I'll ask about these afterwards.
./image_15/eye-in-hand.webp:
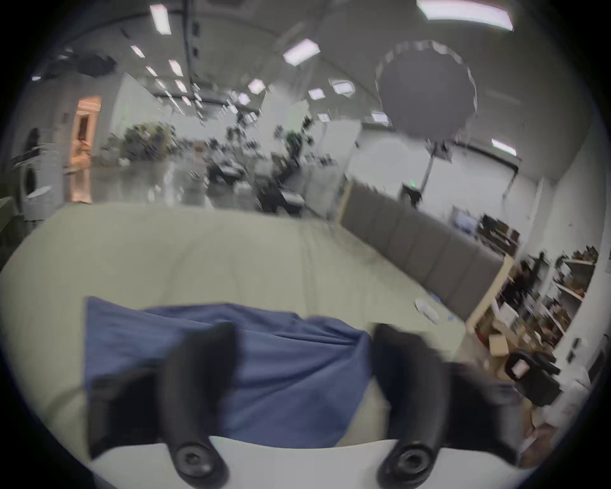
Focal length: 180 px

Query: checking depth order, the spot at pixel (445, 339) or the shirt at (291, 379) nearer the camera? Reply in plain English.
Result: Looks like the shirt at (291, 379).
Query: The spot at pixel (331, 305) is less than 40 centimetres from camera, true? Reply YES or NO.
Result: NO
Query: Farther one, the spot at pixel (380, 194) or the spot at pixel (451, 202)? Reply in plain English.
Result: The spot at pixel (451, 202) is farther.
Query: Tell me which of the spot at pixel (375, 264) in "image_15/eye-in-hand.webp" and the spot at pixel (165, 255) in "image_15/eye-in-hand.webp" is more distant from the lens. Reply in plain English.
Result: It's the spot at pixel (375, 264) in "image_15/eye-in-hand.webp".
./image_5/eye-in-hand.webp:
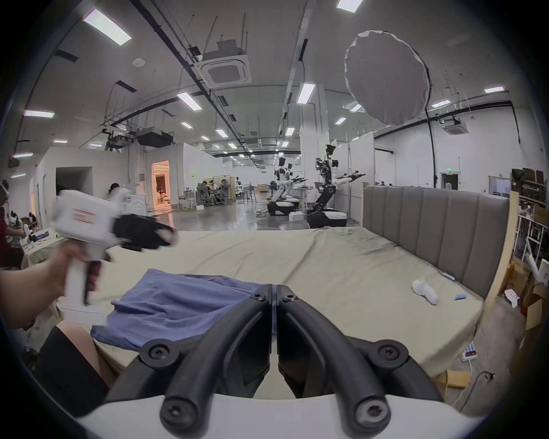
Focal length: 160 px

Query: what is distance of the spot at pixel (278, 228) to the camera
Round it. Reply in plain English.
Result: Somewhere near 318 centimetres.
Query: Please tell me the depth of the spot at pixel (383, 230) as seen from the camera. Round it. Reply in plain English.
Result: Around 97 centimetres.
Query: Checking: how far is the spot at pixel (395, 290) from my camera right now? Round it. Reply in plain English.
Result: I'd say 43 centimetres.
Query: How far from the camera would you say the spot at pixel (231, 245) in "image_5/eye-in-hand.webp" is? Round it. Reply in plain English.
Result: 95 centimetres, roughly.
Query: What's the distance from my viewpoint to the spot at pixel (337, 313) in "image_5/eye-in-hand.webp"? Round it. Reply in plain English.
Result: Depth: 39 centimetres.
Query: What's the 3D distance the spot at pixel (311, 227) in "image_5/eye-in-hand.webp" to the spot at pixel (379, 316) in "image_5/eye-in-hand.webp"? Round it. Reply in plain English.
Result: I'd say 253 centimetres.
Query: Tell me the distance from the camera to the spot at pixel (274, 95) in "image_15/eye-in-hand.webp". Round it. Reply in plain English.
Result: It's roughly 454 centimetres from the lens.
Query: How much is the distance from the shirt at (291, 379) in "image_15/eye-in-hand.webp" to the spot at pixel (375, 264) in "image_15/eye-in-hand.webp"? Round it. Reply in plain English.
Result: approx 72 centimetres
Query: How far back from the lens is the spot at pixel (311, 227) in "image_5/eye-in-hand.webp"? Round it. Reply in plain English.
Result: Approximately 284 centimetres.
